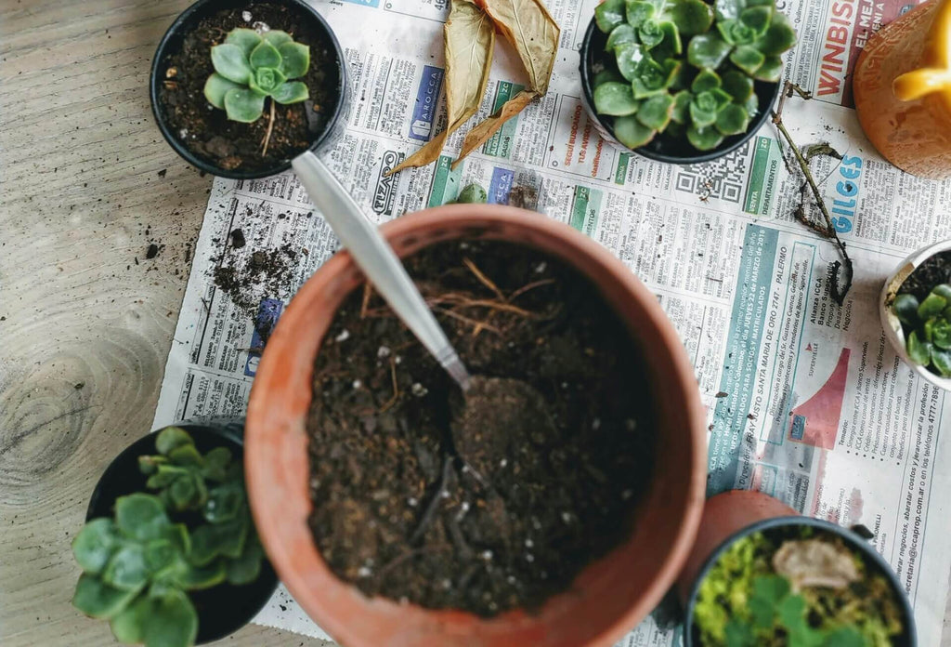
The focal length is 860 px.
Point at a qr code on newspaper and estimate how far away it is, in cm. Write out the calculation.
Position in the image: (717, 176)
Opposite edges: (676, 187), (748, 167)
Size in pixels = sqrt((748 - 676)^2 + (187 - 167)^2) = 75 px
Real size: about 2.9 cm
Distance from the camera = focal length * real size / size in pixels = 860 * 2.9 / 75 = 33.3 cm
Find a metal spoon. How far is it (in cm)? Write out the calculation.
Position in the image: (377, 260)
Opposite edges: (301, 154), (468, 387)
Size in pixels = sqrt((468 - 301)^2 + (387 - 154)^2) = 287 px
Real size: about 8.6 cm
Distance from the camera = focal length * real size / size in pixels = 860 * 8.6 / 287 = 25.8 cm
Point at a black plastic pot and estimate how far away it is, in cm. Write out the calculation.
Position in the image: (662, 139)
Opposite edges: (582, 83), (746, 142)
Size in pixels = sqrt((746 - 582)^2 + (142 - 83)^2) = 174 px
Real size: about 6.3 cm
Distance from the camera = focal length * real size / size in pixels = 860 * 6.3 / 174 = 31.1 cm
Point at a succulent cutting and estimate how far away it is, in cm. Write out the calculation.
Position in the image: (255, 72)
Opposite edges: (204, 94), (309, 50)
Size in pixels = sqrt((309 - 204)^2 + (94 - 50)^2) = 114 px
Real size: about 4.0 cm
Distance from the camera = focal length * real size / size in pixels = 860 * 4.0 / 114 = 30.2 cm
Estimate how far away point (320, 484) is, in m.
0.279
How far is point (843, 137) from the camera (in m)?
0.338
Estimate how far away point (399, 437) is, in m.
0.286
